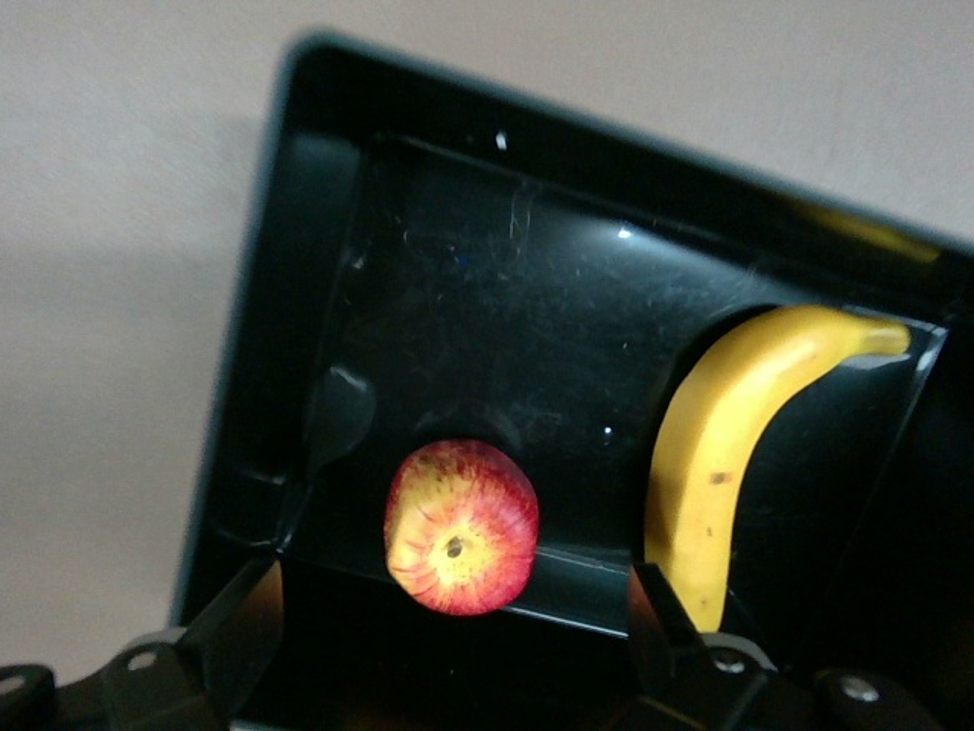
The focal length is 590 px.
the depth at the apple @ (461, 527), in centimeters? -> 24.0 cm
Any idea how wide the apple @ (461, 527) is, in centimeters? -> 6.5 cm
